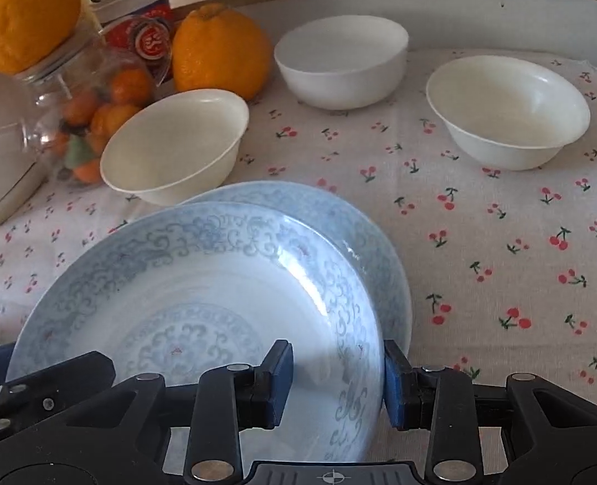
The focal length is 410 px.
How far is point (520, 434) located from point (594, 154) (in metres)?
0.272

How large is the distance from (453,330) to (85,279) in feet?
0.608

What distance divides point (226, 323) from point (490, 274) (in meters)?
0.144

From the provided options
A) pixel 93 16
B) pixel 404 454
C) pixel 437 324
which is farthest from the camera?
pixel 93 16

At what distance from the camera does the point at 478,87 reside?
11.02 inches

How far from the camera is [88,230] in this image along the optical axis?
1.000 ft

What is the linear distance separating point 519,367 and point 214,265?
6.04 inches

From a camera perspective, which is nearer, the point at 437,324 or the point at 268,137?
the point at 437,324

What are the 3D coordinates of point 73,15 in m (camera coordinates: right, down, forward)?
(-0.181, -0.177, 0.254)

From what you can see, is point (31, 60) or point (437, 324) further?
point (31, 60)

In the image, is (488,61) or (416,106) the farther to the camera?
(416,106)

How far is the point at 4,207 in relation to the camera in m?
0.345

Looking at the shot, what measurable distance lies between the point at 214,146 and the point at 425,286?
7.72 inches

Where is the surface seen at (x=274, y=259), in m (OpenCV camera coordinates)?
(-0.010, 0.007, 0.171)

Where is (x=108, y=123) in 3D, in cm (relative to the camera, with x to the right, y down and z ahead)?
(-16.5, -10.2, 32.0)

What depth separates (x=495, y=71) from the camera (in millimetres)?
274

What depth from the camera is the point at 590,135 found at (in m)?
0.255

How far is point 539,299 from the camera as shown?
19.4cm

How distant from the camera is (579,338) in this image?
0.572ft

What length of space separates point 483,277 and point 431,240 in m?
0.039

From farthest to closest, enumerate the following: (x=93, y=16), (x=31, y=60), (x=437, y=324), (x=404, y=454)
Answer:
1. (x=93, y=16)
2. (x=31, y=60)
3. (x=437, y=324)
4. (x=404, y=454)

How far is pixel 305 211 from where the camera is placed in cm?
23.1

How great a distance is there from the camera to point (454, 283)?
21.4cm
